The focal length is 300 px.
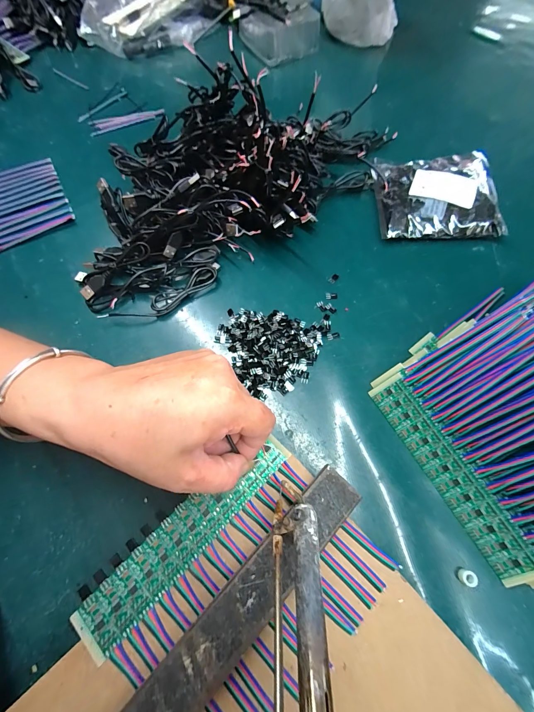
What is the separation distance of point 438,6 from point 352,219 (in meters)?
0.534

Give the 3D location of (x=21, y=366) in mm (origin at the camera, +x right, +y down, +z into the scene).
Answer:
(-144, 6, 176)

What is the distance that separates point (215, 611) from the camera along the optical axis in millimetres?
172

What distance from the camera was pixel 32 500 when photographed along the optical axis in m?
0.246

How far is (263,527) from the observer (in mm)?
204

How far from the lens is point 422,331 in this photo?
29.9 centimetres

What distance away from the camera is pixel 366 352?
0.293 metres

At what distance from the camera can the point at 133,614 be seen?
0.184m

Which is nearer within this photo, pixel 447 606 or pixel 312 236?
pixel 447 606

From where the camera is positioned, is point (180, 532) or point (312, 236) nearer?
point (180, 532)

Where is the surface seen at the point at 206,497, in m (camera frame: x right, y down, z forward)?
(-0.042, 0.100, 0.210)

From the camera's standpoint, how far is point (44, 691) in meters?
0.171

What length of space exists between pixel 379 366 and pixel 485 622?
0.197 meters

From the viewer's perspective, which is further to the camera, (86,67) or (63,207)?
(86,67)

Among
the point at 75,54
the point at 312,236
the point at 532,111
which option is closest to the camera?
the point at 312,236

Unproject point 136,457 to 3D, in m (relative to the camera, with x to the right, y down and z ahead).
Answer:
(-0.068, 0.053, 0.156)

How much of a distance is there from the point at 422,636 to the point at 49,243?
19.72 inches

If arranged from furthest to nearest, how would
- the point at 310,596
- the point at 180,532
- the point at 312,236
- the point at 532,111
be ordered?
1. the point at 532,111
2. the point at 312,236
3. the point at 180,532
4. the point at 310,596

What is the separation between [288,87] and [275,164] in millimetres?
368

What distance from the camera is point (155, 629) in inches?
7.16

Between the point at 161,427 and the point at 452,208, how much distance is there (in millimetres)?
378

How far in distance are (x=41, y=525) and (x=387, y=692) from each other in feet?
0.861

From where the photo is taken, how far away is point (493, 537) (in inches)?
8.65
